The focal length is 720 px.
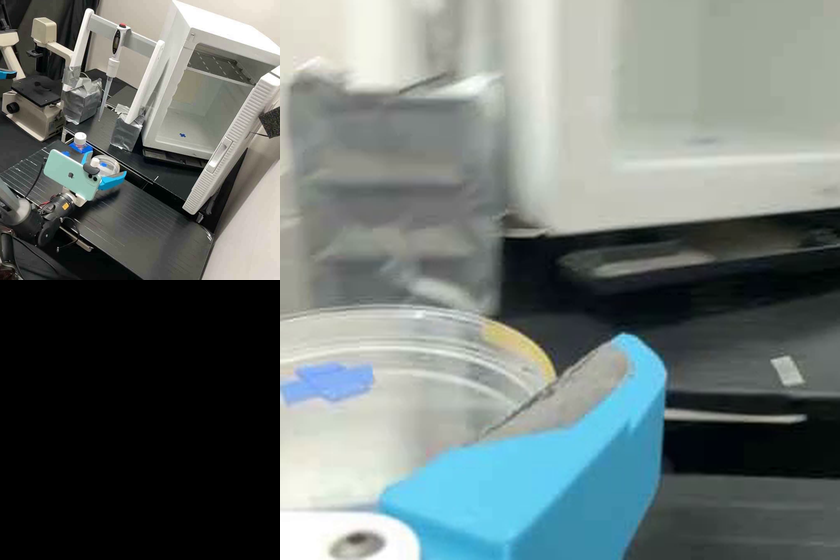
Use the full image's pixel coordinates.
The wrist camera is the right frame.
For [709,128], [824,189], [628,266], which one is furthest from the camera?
[709,128]

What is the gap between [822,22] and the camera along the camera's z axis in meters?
0.557

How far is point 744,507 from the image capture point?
20.0 cm

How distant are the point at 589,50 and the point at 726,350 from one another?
0.508 feet

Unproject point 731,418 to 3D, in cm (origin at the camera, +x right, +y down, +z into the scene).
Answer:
(6.8, 5.5, 28.2)

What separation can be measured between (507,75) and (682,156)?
10.7 centimetres

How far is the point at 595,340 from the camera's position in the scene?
0.338m

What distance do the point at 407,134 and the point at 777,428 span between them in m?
0.206

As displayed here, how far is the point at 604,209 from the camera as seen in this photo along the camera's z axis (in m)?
0.370

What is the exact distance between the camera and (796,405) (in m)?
0.280

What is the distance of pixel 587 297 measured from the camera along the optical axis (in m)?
0.396

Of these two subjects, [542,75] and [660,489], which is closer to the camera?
[660,489]

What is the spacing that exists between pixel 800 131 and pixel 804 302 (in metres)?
0.245

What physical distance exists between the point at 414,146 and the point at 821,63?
37.1cm

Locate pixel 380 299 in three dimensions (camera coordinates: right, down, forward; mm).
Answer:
(-87, 9, 355)

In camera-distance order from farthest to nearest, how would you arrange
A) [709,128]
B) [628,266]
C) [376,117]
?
[709,128] > [628,266] > [376,117]

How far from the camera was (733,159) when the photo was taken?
0.407 metres

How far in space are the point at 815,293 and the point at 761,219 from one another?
86 mm

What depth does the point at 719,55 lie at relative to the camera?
0.663m

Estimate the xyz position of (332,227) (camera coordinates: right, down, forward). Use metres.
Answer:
(-0.106, -0.024, 0.342)

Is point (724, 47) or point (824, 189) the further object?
point (724, 47)

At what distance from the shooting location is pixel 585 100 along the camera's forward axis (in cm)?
34.8
